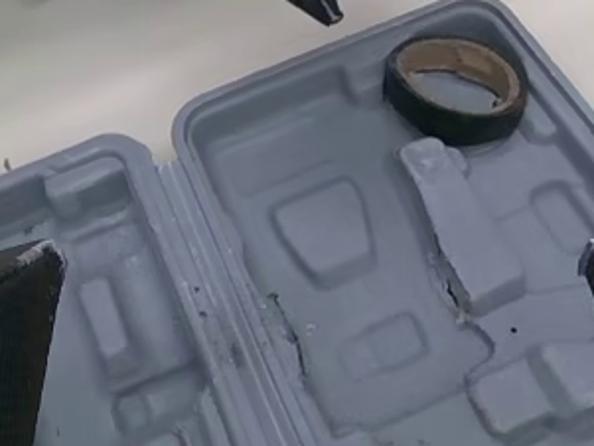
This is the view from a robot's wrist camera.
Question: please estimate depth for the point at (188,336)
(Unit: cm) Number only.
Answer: 21.6

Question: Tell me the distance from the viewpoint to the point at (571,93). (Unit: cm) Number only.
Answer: 23.5

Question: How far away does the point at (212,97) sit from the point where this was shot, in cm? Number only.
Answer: 24.6

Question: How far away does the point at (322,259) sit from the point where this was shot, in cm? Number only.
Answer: 23.2

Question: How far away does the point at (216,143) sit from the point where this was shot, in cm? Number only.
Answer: 25.3

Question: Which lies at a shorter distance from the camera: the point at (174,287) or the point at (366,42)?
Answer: point at (174,287)

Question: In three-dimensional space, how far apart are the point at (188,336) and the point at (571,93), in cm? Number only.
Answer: 13.4

